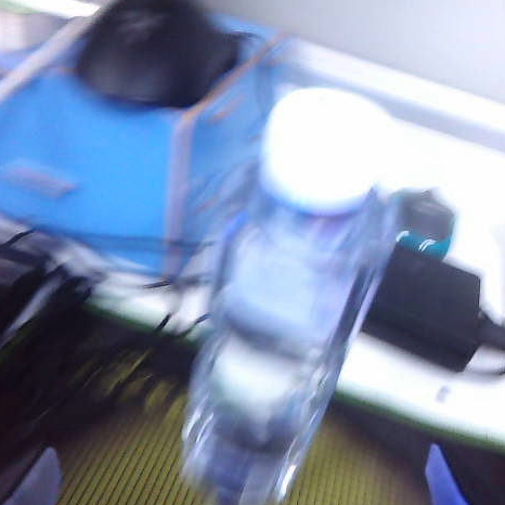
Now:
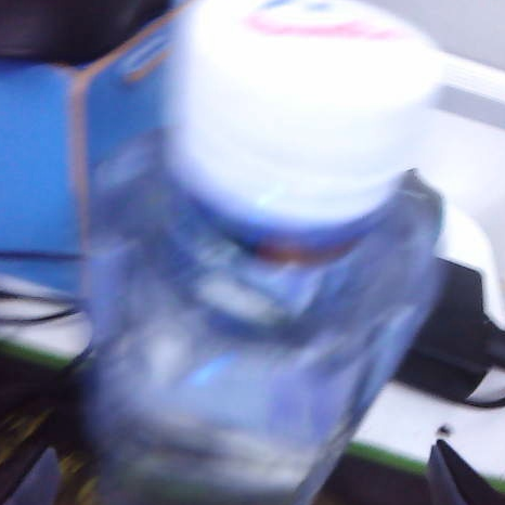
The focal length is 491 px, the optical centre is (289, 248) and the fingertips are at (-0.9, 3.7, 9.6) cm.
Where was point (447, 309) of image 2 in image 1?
[449, 300]
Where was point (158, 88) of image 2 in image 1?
[234, 122]
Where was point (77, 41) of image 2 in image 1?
[181, 92]
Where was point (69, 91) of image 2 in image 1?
[177, 126]
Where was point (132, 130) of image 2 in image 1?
[218, 153]
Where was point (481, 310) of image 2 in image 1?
[478, 303]
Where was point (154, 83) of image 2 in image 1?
[231, 119]
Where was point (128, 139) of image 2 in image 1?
[215, 159]
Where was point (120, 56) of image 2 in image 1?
[211, 101]
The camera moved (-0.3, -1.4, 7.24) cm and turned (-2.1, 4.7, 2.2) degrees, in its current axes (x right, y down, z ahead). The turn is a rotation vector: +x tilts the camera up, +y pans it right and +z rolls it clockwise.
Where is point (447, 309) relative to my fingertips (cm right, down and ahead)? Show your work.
Same point in image 1: (449, 300)
Lens distortion: small
Corrected for the turn = (449, 300) rotated by (2.1, -4.7, -2.2) degrees = (407, 276)
Disparity in x = 407 - 447 = -40 px
Pixels from centre = 407 - 289 = 118 px
Depth = (focal length * move right - pixels from centre * move ahead) / disparity = (491 * (-0.3) - 118 * 7.24) / (-40) = (-147.3 - 854.32) / (-40) = -1001.62 / (-40) = 25.0 cm
Right of the camera = (x - centre x) * depth / focal length = (447 - 289) * 25.0 / 491 = 8.0 cm
Down from the camera = (y - centre y) * depth / focal length = (309 - 248) * 25.0 / 491 = 3.1 cm
Offset = (right, down, depth) - fingertips = (8.0, 3.1, 25.0) - (-0.9, 3.7, 9.6) = (8.9, -0.6, 15.4) cm
Would the fingertips close on that exact spot? no
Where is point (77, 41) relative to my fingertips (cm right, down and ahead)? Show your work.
Same point in image 1: (181, 92)
Lens distortion: small
Corrected for the turn = (181, 92) rotated by (2.1, -4.7, -2.2) degrees = (130, 73)
Disparity in x = 130 - 77 = 53 px
Pixels from centre = 130 - 289 = -159 px
Depth = (focal length * move right - pixels from centre * move ahead) / disparity = (491 * (-0.3) - (-159) * 7.24) / 53 = (-147.3 - (-1151.16)) / 53 = 1003.86 / 53 = 18.9 cm
Right of the camera = (x - centre x) * depth / focal length = (77 - 289) * 18.9 / 491 = -8.2 cm
Down from the camera = (y - centre y) * depth / focal length = (41 - 248) * 18.9 / 491 = -8.0 cm
Offset = (right, down, depth) - fingertips = (-8.2, -8.0, 18.9) - (-0.9, 3.7, 9.6) = (-7.3, -11.7, 9.3) cm
Would the fingertips close on that exact spot? no
